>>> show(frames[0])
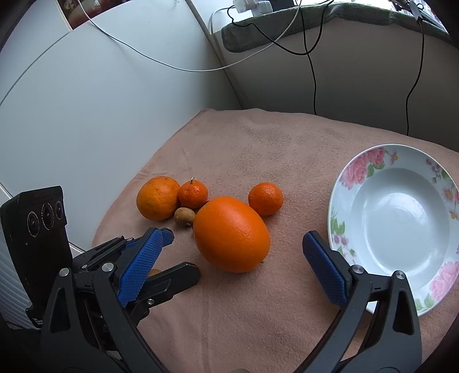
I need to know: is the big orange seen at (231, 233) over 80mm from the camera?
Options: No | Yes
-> Yes
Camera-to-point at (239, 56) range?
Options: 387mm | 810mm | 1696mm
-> 387mm
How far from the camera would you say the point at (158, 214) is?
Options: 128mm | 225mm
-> 225mm
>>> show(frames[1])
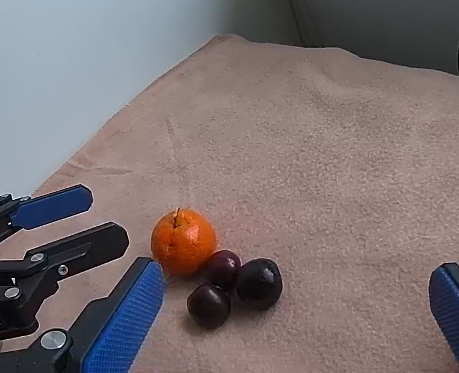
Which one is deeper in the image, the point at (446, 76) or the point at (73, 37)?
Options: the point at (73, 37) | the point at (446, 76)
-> the point at (73, 37)
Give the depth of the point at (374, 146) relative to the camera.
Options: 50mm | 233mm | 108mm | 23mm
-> 233mm
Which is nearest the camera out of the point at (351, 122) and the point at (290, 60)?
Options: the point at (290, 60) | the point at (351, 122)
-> the point at (351, 122)
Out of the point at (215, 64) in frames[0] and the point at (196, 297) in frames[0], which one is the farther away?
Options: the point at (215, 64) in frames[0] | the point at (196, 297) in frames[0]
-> the point at (215, 64) in frames[0]
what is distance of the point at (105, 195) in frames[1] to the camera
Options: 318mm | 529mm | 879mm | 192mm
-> 318mm
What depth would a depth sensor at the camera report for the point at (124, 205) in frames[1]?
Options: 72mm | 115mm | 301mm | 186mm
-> 301mm
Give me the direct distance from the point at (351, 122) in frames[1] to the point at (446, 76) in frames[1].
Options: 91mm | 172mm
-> 91mm
